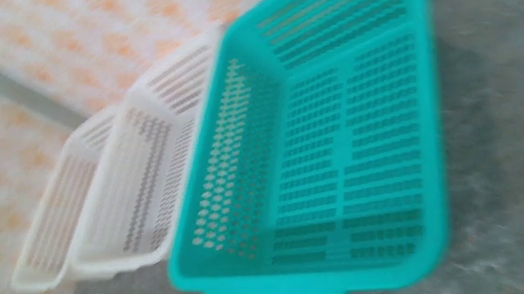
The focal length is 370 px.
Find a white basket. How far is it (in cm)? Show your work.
Position in the image: (43, 263)
Edges: (42, 291), (107, 107)
Span in the image = √((107 - 42)² + (291 - 107)²) = 195 px
True span ≈ 35.4 cm
Distance from the camera = focal length × true span / span in the image = 370 × 35.4 / 195 = 67.2 cm
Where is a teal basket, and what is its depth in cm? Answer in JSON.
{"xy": [317, 195], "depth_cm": 40.4}
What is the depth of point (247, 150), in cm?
44.8
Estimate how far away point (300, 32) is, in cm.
45.8
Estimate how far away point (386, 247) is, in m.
0.328
